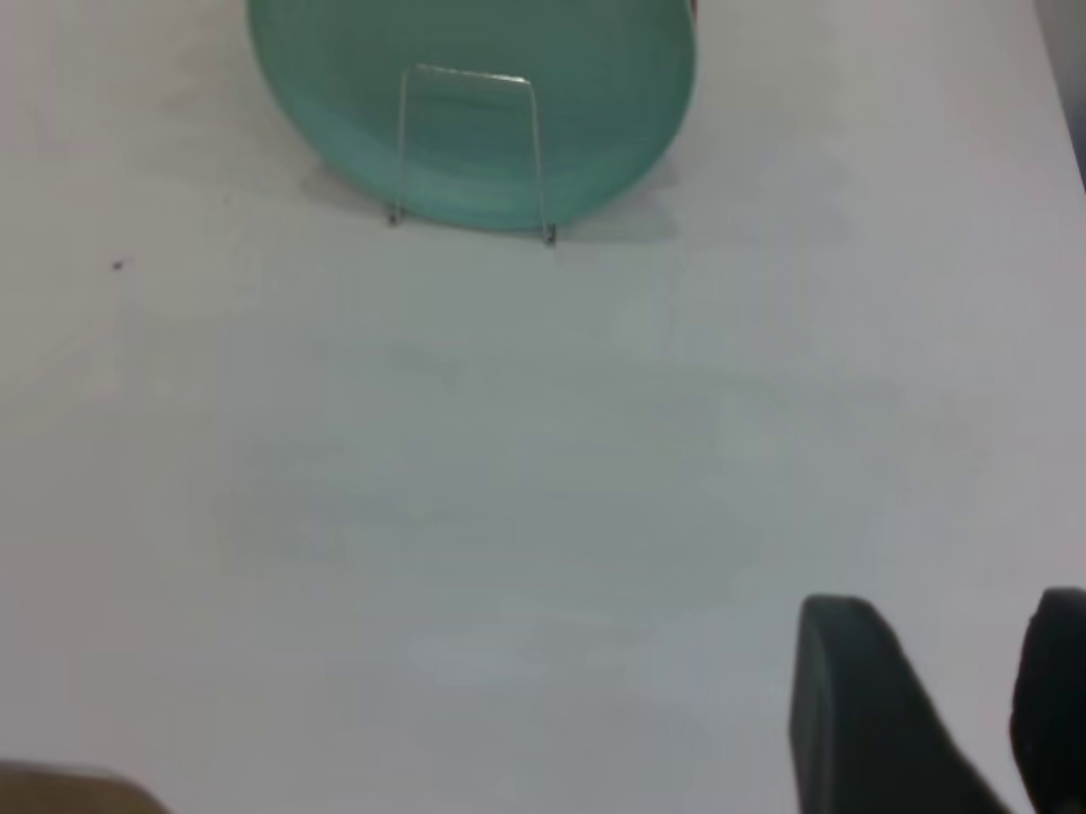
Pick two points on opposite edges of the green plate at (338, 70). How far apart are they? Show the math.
Real size ≈ 19.9 cm
Opposite edges: (294, 122), (681, 122)
Size in pixels = 681 - 294 = 387 px
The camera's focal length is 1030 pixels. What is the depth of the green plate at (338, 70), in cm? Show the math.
Depth = focal length · real size / size in pixels = 1030 · 19.9 / 387 = 53.0 cm
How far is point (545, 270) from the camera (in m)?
0.54
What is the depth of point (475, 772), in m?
0.41
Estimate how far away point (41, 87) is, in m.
0.59
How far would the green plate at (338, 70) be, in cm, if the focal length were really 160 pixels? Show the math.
Depth = focal length · real size / size in pixels = 160 · 19.9 / 387 = 8.2 cm
